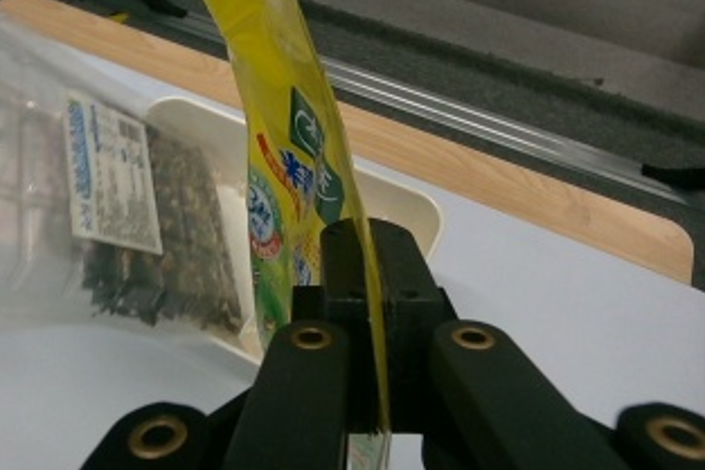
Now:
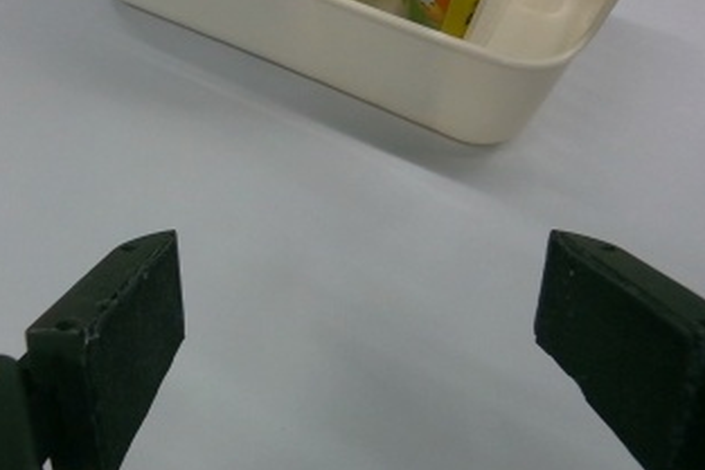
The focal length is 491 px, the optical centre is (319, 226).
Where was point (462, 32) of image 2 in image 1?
hidden
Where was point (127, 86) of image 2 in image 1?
[136, 363]
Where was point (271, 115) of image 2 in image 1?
[220, 380]
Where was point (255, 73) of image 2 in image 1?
[210, 346]
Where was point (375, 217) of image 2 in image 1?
hidden
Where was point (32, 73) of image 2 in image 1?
[79, 356]
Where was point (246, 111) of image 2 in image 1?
[206, 377]
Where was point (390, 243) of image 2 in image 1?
hidden
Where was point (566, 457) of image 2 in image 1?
out of view
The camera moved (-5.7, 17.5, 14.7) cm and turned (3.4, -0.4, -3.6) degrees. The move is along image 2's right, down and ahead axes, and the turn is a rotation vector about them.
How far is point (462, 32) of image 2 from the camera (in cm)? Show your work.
In image 1: hidden, so can't triangulate
Depth by eye ≈ 16.5 cm
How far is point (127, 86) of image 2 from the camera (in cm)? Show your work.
In image 1: (136, 363)
Lens distortion: small
Without the rotation = (136, 363) rotated by (-3.4, 0.4, 3.6) degrees = (127, 383)
Disparity in y = 383 - 86 = 297 px
Pixels from centre = 383 - 226 = 157 px
Depth = (focal length * move down - pixels from centre * move ahead) / disparity = (491 * 17.5 - 157 * 14.7) / 297 = (8592.5 - 2307.9) / 297 = 6284.6 / 297 = 21.2 cm
